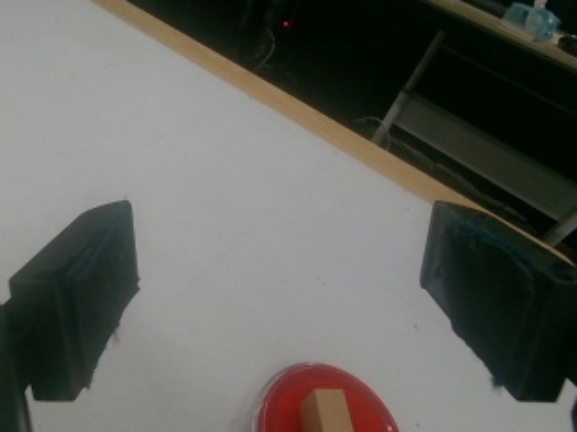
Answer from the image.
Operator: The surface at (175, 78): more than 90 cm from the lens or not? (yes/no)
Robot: no
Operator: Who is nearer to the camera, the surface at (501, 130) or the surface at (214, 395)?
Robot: surface at (214, 395)
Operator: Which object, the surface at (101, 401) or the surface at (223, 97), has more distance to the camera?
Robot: surface at (223, 97)
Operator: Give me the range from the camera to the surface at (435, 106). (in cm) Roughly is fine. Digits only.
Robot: 155
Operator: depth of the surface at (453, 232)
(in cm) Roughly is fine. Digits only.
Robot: 9
